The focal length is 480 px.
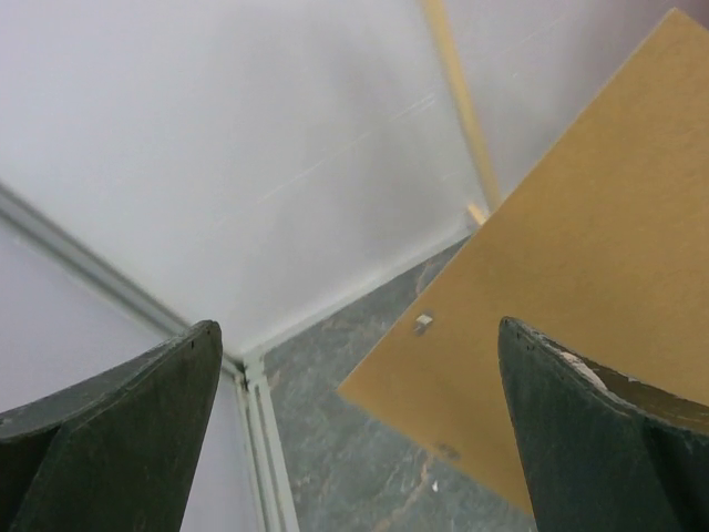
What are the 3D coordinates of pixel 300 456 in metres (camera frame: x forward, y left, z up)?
(0.665, 0.075, -0.264)

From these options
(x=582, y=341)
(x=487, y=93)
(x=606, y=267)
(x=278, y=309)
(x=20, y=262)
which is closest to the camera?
(x=606, y=267)

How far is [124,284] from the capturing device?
25.57 inches

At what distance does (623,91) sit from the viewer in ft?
0.697

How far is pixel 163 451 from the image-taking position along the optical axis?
0.104 m

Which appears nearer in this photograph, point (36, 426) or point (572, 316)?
point (36, 426)

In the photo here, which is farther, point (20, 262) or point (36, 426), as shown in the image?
point (20, 262)

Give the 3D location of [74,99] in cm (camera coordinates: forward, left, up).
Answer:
(50.9, 29.6, 17.6)

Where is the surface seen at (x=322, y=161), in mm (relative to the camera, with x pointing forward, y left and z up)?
(641, 42, 139)

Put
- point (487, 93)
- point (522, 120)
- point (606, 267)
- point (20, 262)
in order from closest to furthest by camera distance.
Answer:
point (606, 267) < point (20, 262) < point (487, 93) < point (522, 120)

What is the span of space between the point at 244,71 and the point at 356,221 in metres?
0.268

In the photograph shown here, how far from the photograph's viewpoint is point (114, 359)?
586mm

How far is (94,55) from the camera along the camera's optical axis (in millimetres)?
488

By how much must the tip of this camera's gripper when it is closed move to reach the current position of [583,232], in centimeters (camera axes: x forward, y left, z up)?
(10.1, -12.0, 3.7)

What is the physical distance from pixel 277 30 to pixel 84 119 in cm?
23.1

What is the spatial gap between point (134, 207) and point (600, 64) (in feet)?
2.170

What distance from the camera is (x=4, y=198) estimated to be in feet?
1.754

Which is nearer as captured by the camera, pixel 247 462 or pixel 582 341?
pixel 582 341

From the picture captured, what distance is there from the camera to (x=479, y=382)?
1.047 ft

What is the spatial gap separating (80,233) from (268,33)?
33.9 centimetres

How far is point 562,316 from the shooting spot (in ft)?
0.907

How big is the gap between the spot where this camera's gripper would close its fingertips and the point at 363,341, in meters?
0.591

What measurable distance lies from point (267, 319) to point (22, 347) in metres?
0.377

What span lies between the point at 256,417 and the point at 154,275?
26.5 cm

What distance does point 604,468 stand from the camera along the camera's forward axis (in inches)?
3.23

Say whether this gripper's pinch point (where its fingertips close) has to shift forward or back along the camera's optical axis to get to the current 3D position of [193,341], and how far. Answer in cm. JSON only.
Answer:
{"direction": "back", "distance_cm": 2.6}

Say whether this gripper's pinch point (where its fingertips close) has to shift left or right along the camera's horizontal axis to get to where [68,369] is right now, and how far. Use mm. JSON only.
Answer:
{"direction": "left", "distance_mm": 306}
